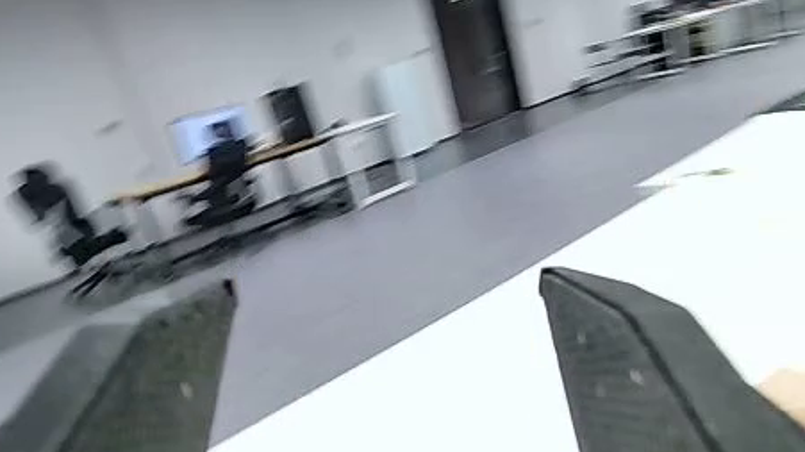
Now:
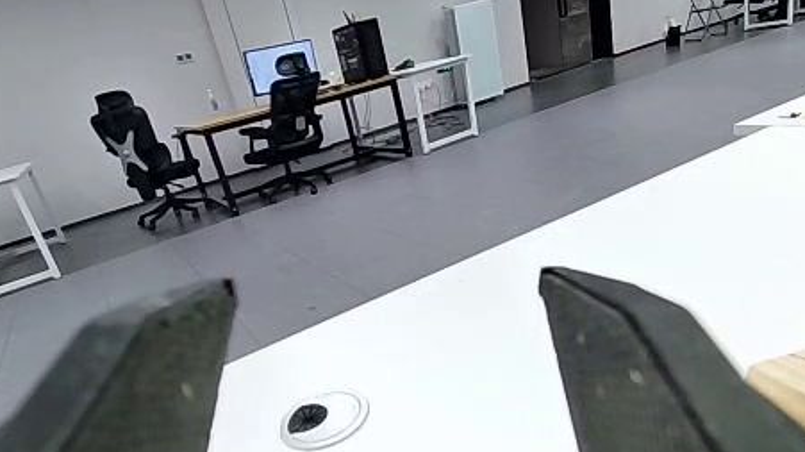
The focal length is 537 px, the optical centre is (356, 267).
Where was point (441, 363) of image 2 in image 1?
[397, 451]
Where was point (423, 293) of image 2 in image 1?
[373, 373]
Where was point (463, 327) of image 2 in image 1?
[414, 409]
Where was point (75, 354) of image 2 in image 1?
on the gripper
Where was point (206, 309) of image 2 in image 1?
on the gripper
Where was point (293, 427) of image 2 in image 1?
out of view
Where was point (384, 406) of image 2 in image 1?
out of view
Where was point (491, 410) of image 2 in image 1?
out of view
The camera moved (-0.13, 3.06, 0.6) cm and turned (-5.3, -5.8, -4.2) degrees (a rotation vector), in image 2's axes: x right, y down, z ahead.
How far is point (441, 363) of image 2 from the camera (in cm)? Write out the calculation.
Match in image 1: (397, 451)
Lens distortion: small
With the camera's turn undone = (397, 451) rotated by (5.3, 5.8, 4.2) degrees = (439, 403)
Disparity in y = 403 - 363 = 40 px
Pixels from centre = 403 - 267 = 136 px
Depth = (focal length · move down - pixels from centre · move ahead) / disparity = (537 · 3.06 - 136 · 0.6) / 40 = (1643.22 - 81.6) / 40 = 1561.62 / 40 = 39.0 cm
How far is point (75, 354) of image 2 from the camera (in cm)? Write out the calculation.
Match in image 1: it moves with the camera, so can't triangulate
Depth ≈ 6.5 cm
